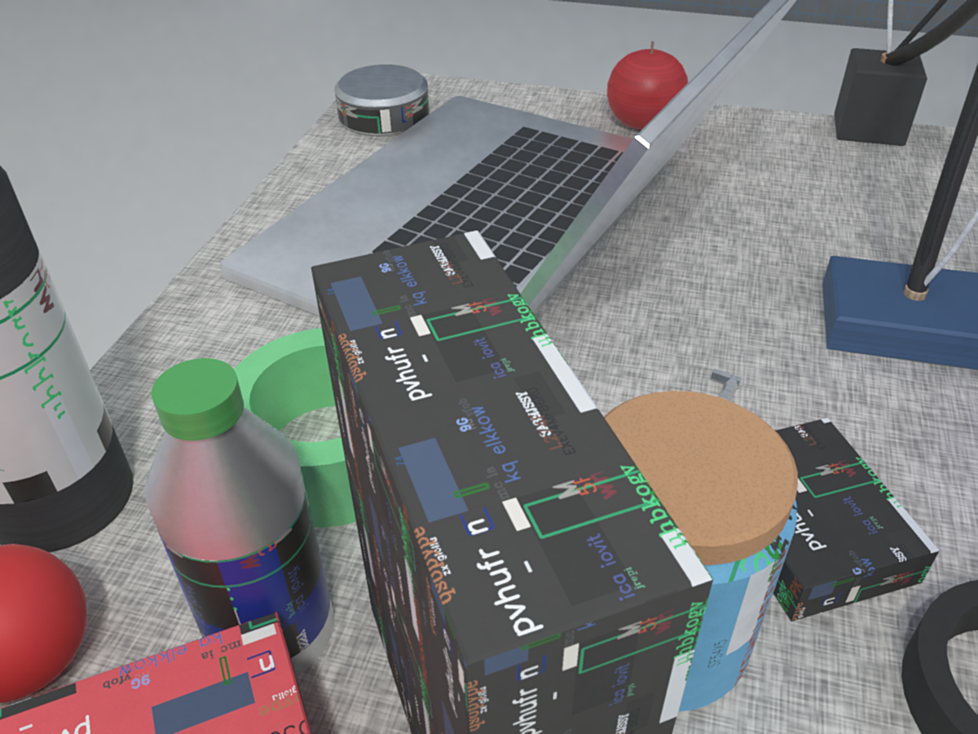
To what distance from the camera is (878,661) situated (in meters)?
0.40

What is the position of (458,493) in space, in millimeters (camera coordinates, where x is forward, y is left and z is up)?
(218, 8, -31)

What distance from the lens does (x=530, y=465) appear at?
224 mm

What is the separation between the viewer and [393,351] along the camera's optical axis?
259 mm

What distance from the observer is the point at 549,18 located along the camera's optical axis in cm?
312.4

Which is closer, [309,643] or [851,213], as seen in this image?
[309,643]

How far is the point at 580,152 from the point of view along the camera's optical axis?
0.74 meters

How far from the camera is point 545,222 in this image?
660 millimetres

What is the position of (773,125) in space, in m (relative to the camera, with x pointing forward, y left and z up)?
(0.802, -0.259, 0.220)

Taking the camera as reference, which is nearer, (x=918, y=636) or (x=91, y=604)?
(x=918, y=636)

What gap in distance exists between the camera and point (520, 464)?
225 mm

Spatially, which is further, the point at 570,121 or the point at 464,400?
the point at 570,121

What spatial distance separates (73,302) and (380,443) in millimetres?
1893

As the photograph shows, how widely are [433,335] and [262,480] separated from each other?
0.357ft

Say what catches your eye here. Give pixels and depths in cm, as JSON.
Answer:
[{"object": "box", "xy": [844, 529], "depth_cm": 42.4}, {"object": "can", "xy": [381, 99], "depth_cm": 77.2}]

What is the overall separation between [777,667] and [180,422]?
28.3 cm

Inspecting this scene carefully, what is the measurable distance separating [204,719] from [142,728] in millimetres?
22

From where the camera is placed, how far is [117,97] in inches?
105.38
